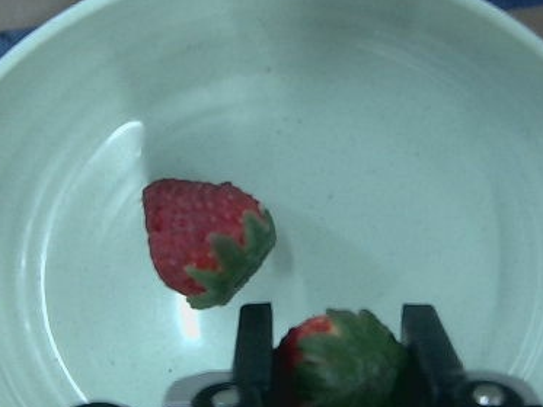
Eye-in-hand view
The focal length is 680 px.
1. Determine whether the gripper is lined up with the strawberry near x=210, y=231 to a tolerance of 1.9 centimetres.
No
